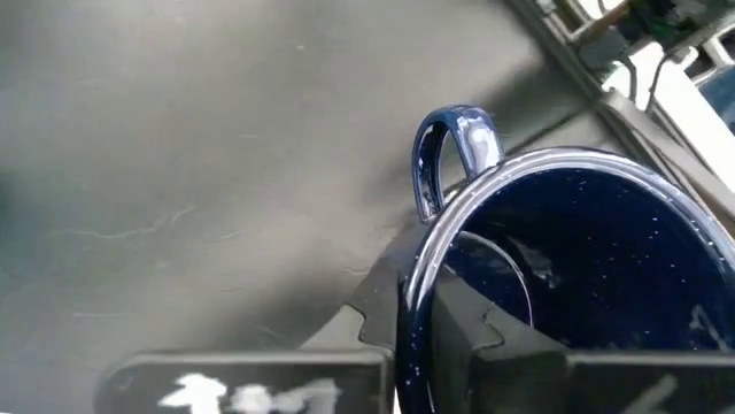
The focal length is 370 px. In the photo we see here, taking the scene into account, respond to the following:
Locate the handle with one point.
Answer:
(453, 145)

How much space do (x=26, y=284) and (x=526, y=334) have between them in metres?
0.29

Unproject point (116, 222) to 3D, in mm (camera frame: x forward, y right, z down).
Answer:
(248, -170, 9)

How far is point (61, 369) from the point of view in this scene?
22.1 cm

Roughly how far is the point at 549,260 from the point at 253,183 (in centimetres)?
21.3

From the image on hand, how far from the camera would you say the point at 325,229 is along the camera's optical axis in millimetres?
291

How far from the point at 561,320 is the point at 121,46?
33.5cm

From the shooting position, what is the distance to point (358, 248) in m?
0.29

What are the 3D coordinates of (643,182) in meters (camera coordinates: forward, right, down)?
(0.104, 0.077, -0.007)

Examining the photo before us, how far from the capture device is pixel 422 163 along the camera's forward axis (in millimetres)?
148

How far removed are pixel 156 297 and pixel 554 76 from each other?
43.3cm

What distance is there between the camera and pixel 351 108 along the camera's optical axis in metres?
0.32

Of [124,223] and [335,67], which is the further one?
[335,67]

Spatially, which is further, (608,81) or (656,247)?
(608,81)

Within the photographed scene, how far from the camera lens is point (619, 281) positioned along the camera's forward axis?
0.13m

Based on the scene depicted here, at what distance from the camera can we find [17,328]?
22.0 cm

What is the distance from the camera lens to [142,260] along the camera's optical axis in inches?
9.75

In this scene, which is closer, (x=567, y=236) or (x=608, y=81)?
(x=567, y=236)
